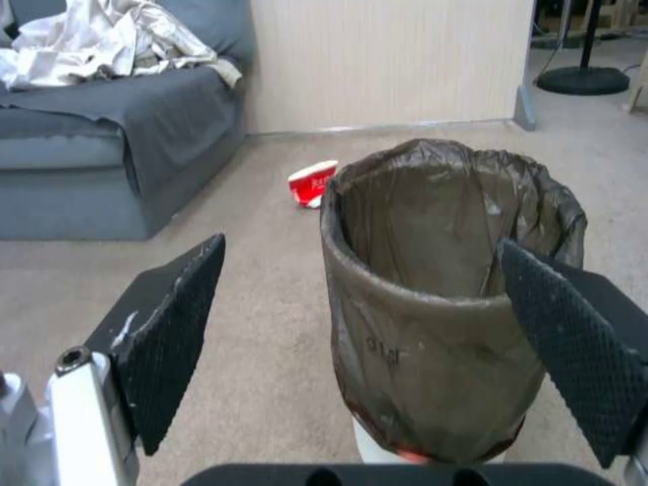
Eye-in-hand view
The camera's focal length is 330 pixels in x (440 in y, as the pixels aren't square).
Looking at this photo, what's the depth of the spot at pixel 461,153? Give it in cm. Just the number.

42.1

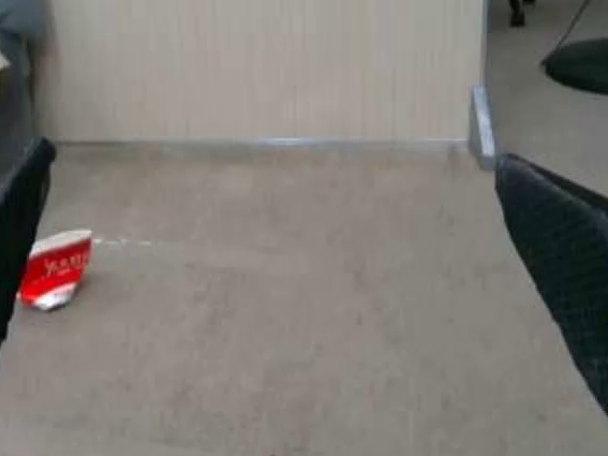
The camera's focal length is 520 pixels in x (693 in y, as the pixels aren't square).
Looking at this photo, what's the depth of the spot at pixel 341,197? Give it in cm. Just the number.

112.9

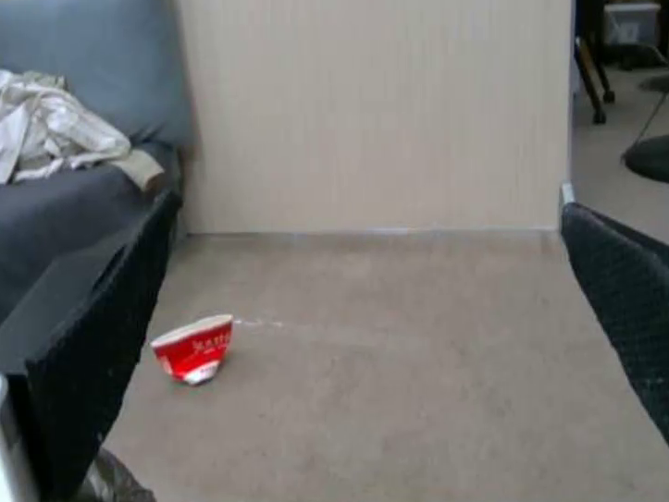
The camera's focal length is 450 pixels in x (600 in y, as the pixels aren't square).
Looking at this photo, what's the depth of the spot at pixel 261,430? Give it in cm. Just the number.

79.3

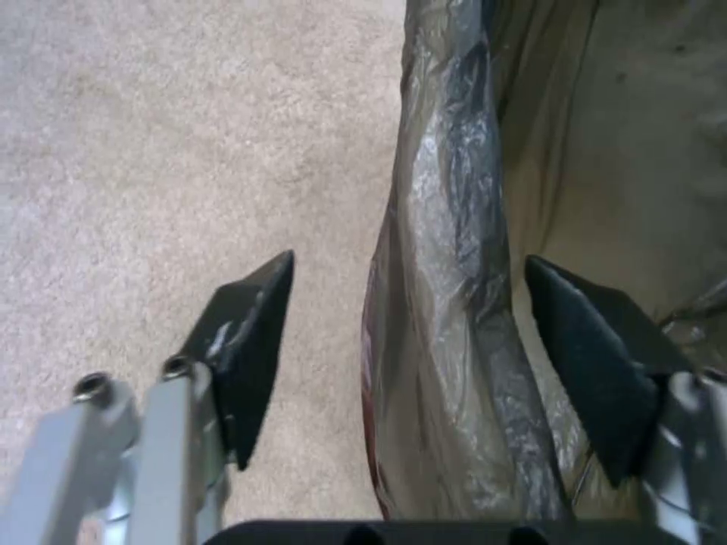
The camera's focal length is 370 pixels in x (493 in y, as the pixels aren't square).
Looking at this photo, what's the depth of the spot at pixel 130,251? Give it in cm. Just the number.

31.2

